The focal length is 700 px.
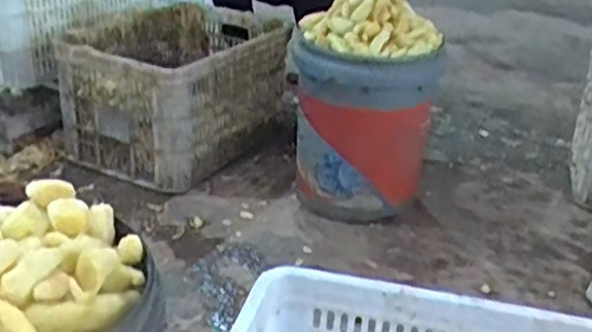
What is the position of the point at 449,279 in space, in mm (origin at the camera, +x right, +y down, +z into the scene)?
(273, 201, 1248)

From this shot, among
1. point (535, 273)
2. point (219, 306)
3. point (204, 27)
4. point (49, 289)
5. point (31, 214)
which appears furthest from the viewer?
point (204, 27)

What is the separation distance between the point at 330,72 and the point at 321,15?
4.81 inches

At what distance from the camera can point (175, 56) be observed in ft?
5.947

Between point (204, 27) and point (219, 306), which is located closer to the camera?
point (219, 306)

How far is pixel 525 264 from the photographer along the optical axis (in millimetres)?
1333

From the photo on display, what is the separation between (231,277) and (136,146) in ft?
1.288

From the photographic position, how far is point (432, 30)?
1267mm

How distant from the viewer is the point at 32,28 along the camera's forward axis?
4.959 feet

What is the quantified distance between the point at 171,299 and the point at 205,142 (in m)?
0.421

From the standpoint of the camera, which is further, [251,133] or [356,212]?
[251,133]

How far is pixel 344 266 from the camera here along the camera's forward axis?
4.122 ft

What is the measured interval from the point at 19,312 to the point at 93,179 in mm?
1019

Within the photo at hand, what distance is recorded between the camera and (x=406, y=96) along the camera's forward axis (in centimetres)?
128.1

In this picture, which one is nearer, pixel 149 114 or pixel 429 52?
pixel 429 52

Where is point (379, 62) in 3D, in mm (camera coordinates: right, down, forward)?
(147, -183, 1234)

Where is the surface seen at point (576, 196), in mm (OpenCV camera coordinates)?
(609, 67, 1523)

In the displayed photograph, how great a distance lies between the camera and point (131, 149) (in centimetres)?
146.5

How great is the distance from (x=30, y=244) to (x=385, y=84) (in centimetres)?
77.9

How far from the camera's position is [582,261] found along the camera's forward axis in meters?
1.351

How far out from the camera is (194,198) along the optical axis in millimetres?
1492

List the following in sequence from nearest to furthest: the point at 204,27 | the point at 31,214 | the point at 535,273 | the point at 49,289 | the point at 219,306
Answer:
the point at 49,289, the point at 31,214, the point at 219,306, the point at 535,273, the point at 204,27

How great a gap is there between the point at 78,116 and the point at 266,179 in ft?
1.384
